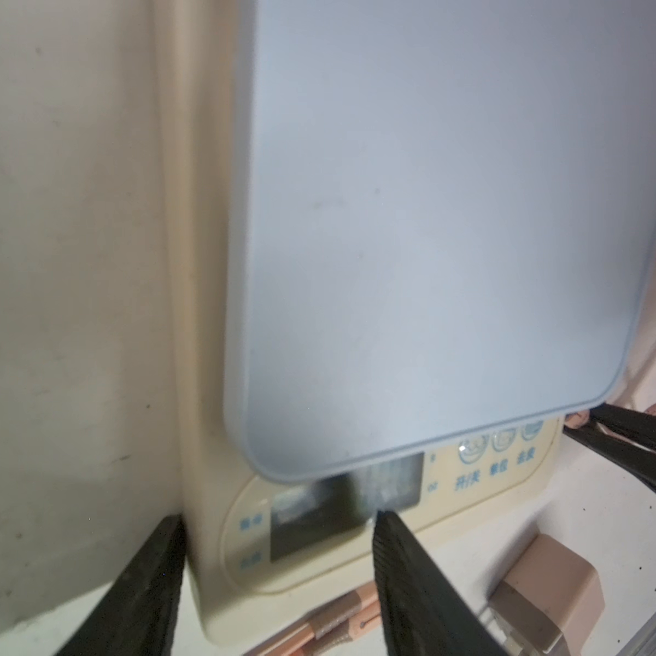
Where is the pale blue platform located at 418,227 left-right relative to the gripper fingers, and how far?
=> right: 1.0in
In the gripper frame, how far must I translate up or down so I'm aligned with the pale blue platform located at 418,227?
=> up: 2.8in
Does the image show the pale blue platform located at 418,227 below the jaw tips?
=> no
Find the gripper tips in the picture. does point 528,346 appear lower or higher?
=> higher
